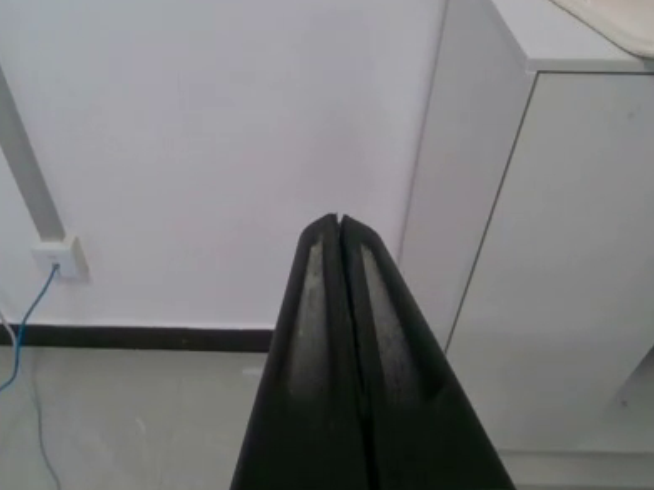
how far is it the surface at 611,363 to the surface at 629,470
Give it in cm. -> 39.5 cm.
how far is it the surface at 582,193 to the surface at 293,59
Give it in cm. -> 35.4 cm.
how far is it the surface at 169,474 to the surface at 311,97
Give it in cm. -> 62.3 cm.
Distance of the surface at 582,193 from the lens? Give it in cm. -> 46.7 cm.
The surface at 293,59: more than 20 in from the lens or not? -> Yes.
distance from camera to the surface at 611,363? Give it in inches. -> 26.2 in.
